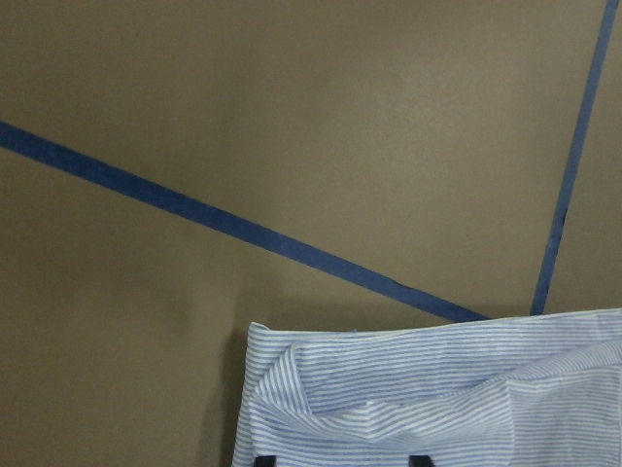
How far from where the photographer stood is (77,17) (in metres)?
0.20

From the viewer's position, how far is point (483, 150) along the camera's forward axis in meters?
0.26

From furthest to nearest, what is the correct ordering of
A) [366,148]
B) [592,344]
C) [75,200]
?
[592,344]
[366,148]
[75,200]

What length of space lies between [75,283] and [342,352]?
12.2cm

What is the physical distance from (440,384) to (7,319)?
20.0 cm

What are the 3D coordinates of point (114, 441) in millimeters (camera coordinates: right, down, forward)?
(-85, 88, 194)

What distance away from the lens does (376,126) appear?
241 mm

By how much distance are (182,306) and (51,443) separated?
0.07 metres

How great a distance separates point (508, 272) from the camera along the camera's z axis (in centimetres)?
26.5

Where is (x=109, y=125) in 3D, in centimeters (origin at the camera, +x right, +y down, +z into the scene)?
(-8.9, -4.8, 19.8)

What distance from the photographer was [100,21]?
19.9 centimetres

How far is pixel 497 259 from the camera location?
0.863 ft

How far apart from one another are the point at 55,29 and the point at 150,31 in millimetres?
39

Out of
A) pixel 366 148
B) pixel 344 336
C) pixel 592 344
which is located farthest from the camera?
pixel 592 344

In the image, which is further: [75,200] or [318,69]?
[318,69]

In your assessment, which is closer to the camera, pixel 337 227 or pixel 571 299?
pixel 337 227

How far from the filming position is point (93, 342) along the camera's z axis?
193 millimetres

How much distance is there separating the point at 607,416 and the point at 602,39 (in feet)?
0.80

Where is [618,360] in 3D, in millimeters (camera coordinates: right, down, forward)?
(194, 79, 284)

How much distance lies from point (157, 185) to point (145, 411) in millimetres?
100

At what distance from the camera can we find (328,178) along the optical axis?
0.758 feet

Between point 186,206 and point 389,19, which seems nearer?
point 186,206

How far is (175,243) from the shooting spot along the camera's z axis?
0.21m
